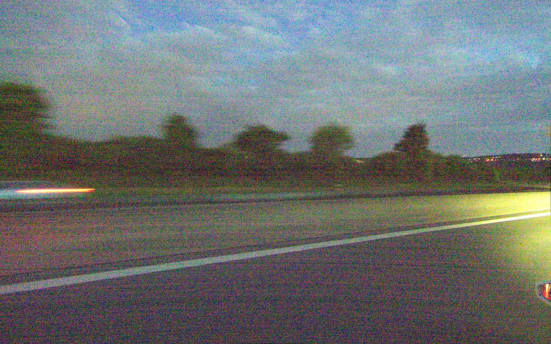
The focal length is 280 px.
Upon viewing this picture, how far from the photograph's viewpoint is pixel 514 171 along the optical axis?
6579 cm

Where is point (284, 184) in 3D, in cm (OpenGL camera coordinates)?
(76, -114, -3245)

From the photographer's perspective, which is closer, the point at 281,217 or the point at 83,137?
the point at 281,217

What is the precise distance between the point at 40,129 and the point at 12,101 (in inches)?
97.6

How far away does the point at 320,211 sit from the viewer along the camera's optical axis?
671 cm

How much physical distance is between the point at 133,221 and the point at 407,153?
4823 cm

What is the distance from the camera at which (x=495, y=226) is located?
324 inches

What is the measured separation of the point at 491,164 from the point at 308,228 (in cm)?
7274

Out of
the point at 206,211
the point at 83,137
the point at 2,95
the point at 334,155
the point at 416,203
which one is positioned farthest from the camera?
the point at 334,155

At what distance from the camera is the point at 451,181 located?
50.9 m

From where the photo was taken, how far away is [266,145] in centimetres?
3307

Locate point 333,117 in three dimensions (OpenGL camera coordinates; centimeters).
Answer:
(740, 719, -3726)

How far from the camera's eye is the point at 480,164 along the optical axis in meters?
58.2

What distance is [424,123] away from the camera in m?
46.8

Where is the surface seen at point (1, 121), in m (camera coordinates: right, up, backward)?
(-20.67, 3.79, -21.13)

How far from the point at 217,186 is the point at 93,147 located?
1116 cm

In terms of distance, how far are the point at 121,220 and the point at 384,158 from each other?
4306 centimetres

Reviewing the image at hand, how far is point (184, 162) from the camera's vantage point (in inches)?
1113

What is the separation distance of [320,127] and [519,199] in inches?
1006

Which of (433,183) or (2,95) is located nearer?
(2,95)

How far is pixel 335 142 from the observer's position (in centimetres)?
4014

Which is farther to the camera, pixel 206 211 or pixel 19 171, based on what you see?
pixel 19 171

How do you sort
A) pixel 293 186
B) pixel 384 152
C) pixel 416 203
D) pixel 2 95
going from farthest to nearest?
pixel 384 152, pixel 293 186, pixel 2 95, pixel 416 203
